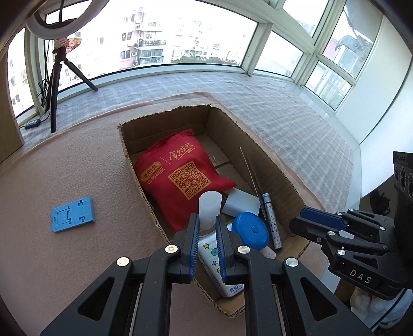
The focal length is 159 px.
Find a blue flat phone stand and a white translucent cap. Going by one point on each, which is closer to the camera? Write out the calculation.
Blue flat phone stand: at (73, 214), depth ≈ 15.4 cm
White translucent cap: at (210, 207), depth ≈ 11.8 cm
Comparison: 11.8 < 15.4
Closer to the camera: white translucent cap
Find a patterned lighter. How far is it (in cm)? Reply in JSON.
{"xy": [271, 222], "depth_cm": 19.8}
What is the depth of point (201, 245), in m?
0.154
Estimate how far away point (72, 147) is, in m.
0.215
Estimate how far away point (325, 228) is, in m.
0.112
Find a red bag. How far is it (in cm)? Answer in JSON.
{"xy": [180, 178], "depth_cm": 17.4}
